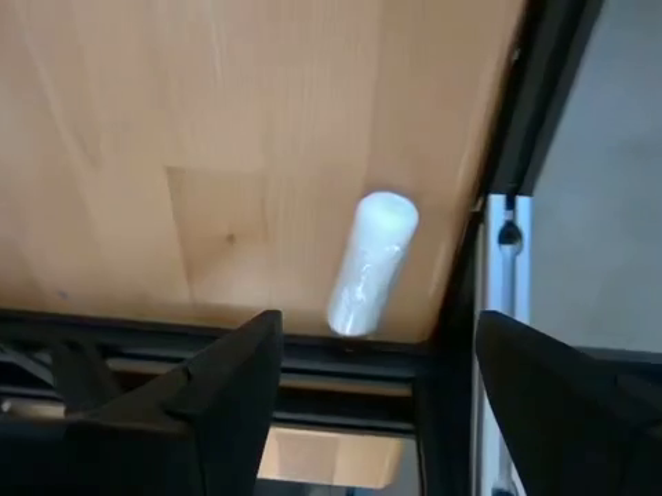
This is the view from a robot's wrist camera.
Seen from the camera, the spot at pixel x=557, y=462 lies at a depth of 7.2 centimeters.
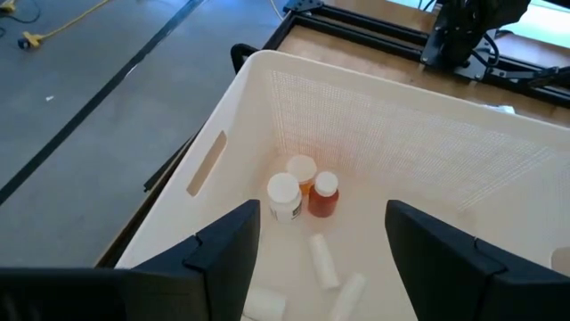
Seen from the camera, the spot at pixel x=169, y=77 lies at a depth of 170.2 centimeters.
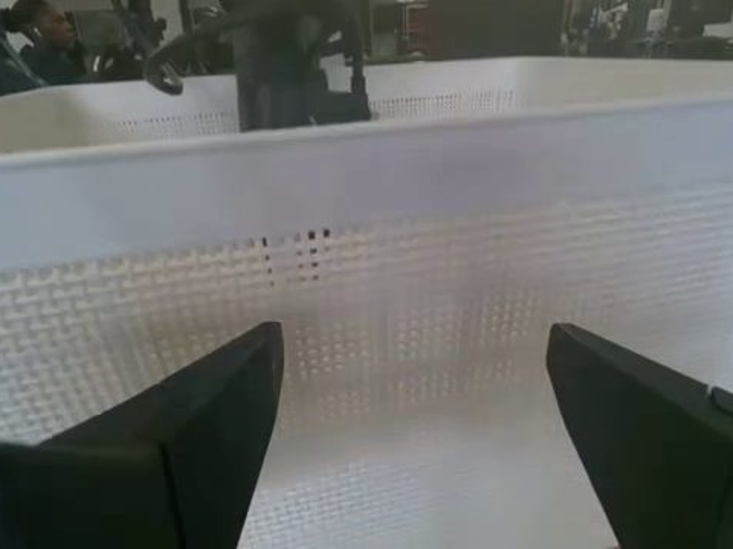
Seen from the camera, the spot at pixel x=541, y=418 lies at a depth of 14.7 centimeters.
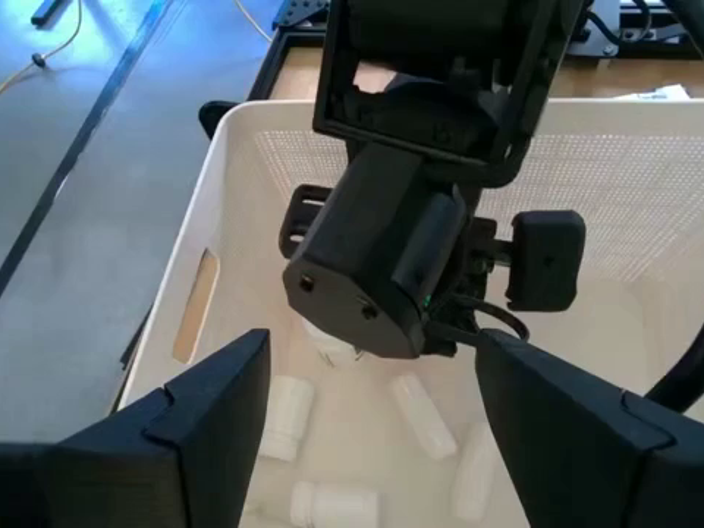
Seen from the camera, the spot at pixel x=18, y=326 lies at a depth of 144.4 centimeters.
